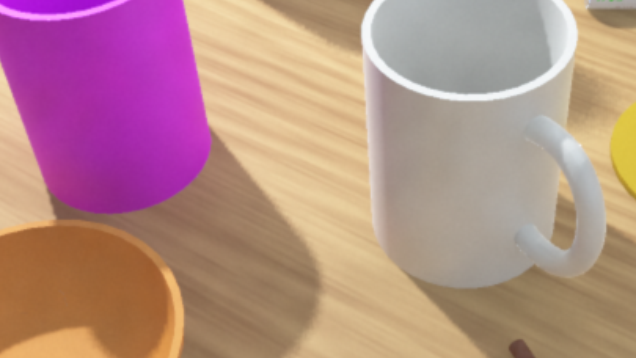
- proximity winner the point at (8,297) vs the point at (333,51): the point at (8,297)
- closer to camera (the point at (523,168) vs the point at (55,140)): the point at (523,168)
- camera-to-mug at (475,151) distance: 35.5 cm
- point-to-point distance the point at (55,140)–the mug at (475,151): 17.4 cm
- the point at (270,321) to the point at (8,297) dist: 10.1 cm
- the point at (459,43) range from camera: 41.3 cm
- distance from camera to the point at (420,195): 37.9 cm
